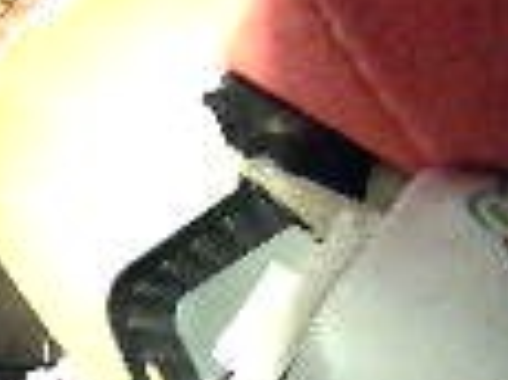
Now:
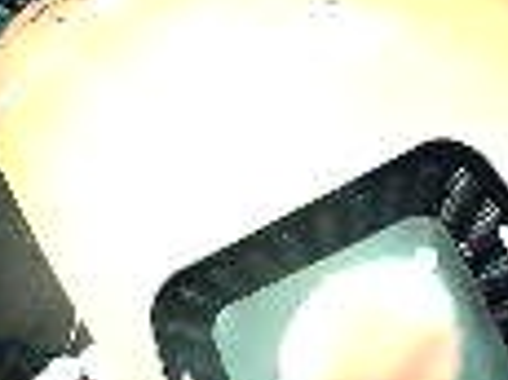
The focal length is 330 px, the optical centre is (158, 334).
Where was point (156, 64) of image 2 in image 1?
[96, 69]
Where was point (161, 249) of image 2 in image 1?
[114, 247]
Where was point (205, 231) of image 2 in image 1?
[149, 229]
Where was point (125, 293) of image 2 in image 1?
[86, 297]
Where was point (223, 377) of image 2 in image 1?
[188, 366]
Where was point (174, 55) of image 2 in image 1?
[112, 59]
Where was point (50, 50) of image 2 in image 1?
out of view
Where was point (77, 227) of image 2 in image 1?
[33, 238]
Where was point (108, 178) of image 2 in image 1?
[58, 187]
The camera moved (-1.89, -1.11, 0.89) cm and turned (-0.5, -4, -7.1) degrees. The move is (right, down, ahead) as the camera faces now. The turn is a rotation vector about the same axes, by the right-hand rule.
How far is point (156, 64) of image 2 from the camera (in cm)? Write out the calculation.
Match in image 1: (96, 69)
Lens distortion: too large to triangulate
Depth by eye: about 59.5 cm
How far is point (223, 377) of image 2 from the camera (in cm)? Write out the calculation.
Match in image 1: (188, 366)
Lens distortion: small
Corrected for the turn = (188, 366) rotated by (0.5, 4, 7.1) degrees = (207, 368)
Parallax in x = 207 - 223 = -16 px
Pixels from centre = 207 - 158 = 49 px
Depth = (focal length * move right - pixels from centre * move ahead) / parallax = (330 * (-1.89) - 49 * 0.89) / (-16) = (-623.7 - 43.61) / (-16) = -667.31 / (-16) = 41.7 cm
